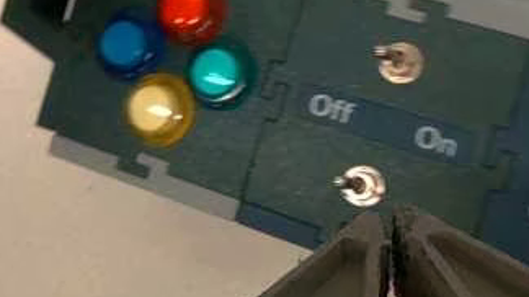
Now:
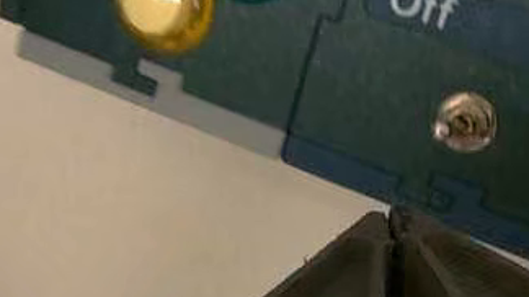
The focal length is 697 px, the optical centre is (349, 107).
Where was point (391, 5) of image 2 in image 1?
[311, 109]
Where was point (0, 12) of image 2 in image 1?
[39, 122]
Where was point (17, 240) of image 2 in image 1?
out of view
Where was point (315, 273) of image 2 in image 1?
on the gripper
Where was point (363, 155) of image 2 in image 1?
[293, 214]
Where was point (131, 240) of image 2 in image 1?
out of view
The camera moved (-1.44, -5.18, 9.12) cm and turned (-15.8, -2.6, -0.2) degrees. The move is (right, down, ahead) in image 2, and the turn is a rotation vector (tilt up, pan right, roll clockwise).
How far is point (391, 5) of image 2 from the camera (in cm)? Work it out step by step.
Match in image 1: (311, 109)
Lens distortion: small
With the camera's turn undone = (311, 109) rotated by (15.8, 2.6, 0.2) degrees = (342, -88)
Shift in y = -88 − 5 = -93 px
Pixels from centre = -88 − 107 = -195 px
Depth = (focal length × move down − pixels from centre × move ahead) ÷ shift = (697 × (-5.18) − (-195) × 9.12) ÷ (-93) = (-3610.46 − (-1778.4)) ÷ (-93) = -1832.06 ÷ (-93) = 19.7 cm
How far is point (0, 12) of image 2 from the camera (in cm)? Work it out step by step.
Match in image 1: (39, 122)
Lens distortion: small
With the camera's turn undone = (39, 122) rotated by (15.8, 2.6, 0.2) degrees = (67, -74)
Shift in y = -74 − 12 = -86 px
Pixels from centre = -74 − 107 = -181 px
Depth = (focal length × move down − pixels from centre × move ahead) ÷ shift = (697 × (-5.18) − (-181) × 9.12) ÷ (-86) = (-3610.46 − (-1650.72)) ÷ (-86) = -1959.74 ÷ (-86) = 22.8 cm
